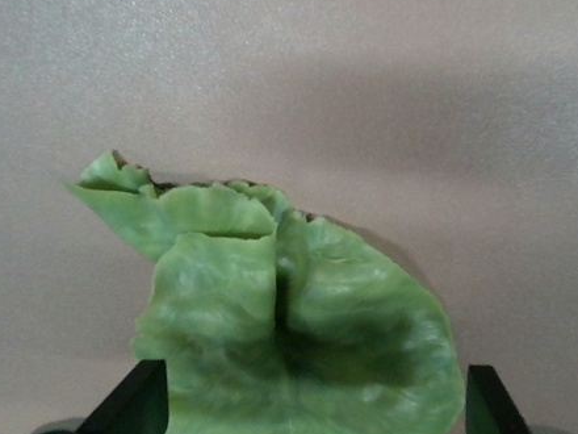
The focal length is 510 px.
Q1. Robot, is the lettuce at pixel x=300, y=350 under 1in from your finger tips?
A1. Yes.

